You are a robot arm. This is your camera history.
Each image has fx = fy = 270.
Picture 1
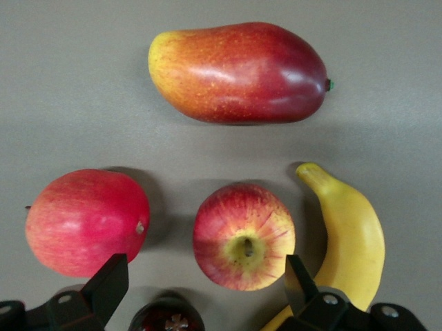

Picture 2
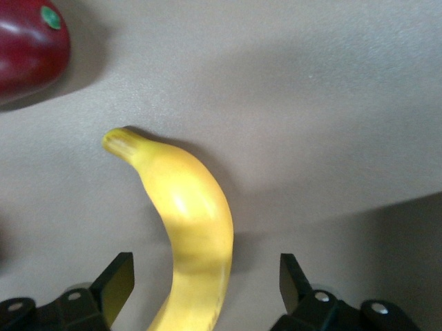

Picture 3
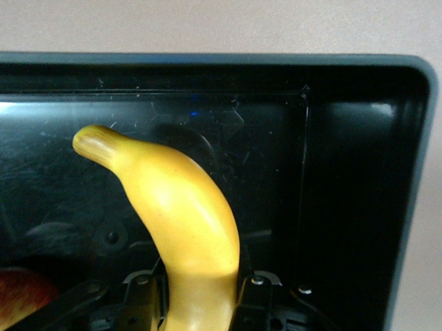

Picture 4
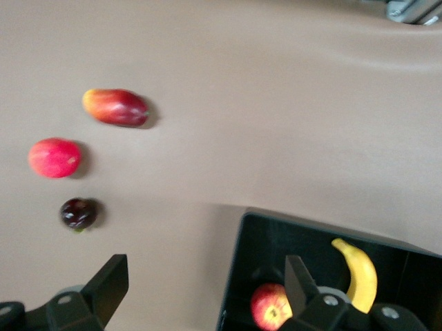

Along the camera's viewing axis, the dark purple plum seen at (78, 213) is 477 mm out.
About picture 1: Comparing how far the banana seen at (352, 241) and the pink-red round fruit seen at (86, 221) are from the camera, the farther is the banana.
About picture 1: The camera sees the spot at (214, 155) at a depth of 223 mm.
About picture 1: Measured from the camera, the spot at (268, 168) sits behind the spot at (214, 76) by 63 mm.
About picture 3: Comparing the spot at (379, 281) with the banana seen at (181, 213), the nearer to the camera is the banana seen at (181, 213).
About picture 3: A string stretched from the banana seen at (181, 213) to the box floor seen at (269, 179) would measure 109 mm.
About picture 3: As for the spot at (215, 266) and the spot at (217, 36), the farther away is the spot at (217, 36).
